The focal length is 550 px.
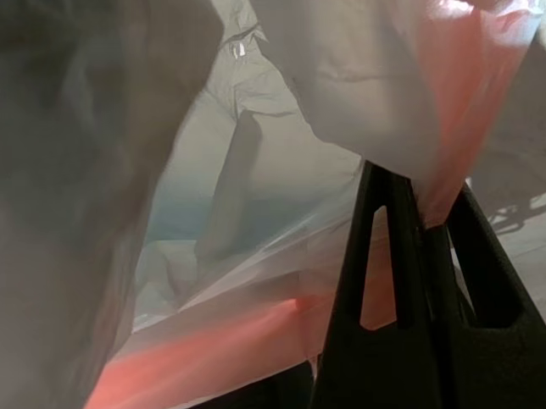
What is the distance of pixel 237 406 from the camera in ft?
1.259

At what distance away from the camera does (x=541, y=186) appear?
59.9 cm

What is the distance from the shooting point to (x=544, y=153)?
1.795 ft

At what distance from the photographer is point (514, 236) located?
68.0 cm

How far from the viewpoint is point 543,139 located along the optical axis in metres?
0.527

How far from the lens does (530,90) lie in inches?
18.30
